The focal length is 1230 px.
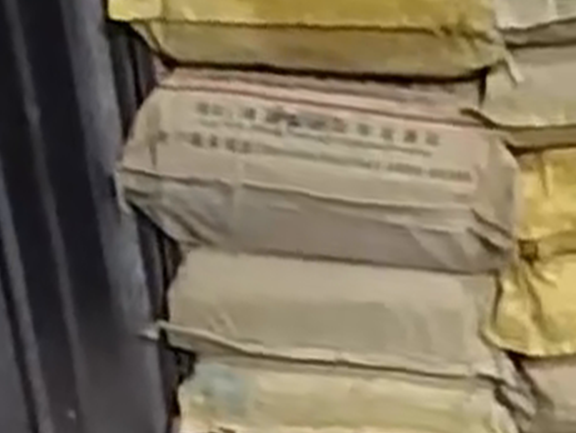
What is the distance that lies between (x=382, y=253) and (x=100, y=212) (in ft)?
1.135

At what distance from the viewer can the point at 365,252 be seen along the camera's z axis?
4.717 feet

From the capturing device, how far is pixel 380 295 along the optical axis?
1.452m

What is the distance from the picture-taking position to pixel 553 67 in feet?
4.395

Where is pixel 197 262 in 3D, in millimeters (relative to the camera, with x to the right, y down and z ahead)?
(-109, 55, 1484)

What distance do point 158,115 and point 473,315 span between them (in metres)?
0.434

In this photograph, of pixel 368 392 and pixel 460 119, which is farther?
pixel 368 392

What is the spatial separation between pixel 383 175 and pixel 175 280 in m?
0.293

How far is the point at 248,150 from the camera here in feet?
4.588

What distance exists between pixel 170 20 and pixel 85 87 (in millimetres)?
150

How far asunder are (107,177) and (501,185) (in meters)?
0.468

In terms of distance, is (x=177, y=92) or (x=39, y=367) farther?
(x=39, y=367)

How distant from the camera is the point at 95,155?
1471 mm

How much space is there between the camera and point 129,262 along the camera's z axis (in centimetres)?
150.9

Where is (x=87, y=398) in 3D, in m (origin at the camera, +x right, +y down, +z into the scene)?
(-0.257, 0.233, 1.588)

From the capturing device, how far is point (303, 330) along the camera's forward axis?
1.481 meters

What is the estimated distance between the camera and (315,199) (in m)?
1.415

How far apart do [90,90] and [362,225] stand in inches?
14.02

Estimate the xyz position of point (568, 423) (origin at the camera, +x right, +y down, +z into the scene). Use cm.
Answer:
(33.2, 24.5, 145.8)

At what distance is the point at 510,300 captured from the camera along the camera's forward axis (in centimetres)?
142.4
